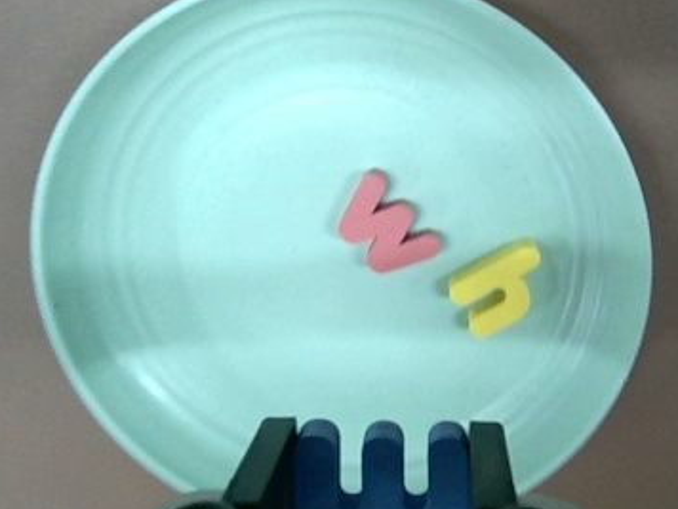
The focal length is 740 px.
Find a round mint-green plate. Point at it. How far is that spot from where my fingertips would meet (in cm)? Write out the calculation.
Where the fingertips would meet: at (380, 483), depth ≈ 16.4 cm
Round mint-green plate: at (212, 305), depth ≈ 26.6 cm
Ahead = object depth − fingertip depth = 26.6 − 16.4 = 10.2 cm
Right of the fingertips ≈ -6.7 cm
Down from the fingertips ≈ -2.6 cm
Distance = √(ahead² + right² + down²) = √(10.2² + (-6.7)² + (-2.6)²) = 12.5 cm
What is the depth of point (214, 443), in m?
0.27
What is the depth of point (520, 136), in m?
0.24
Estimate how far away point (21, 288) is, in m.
0.27
